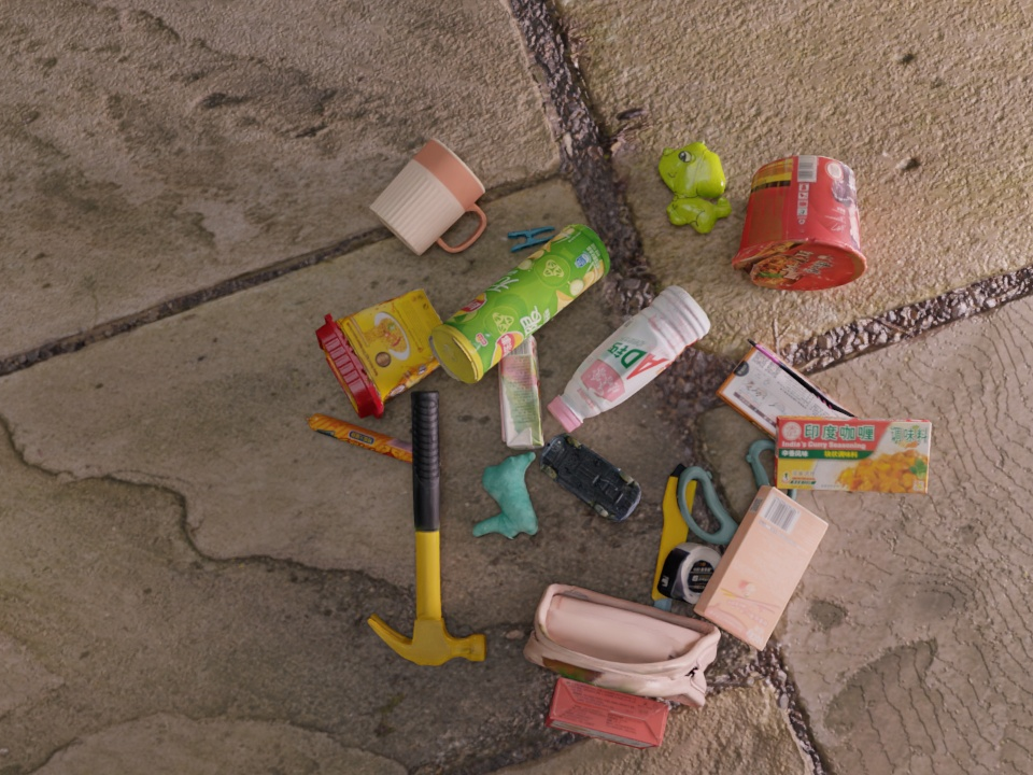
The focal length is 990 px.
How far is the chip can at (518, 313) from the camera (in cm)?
106.2
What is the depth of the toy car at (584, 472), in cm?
109.2
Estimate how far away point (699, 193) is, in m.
1.11
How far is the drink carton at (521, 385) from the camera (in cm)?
109.6
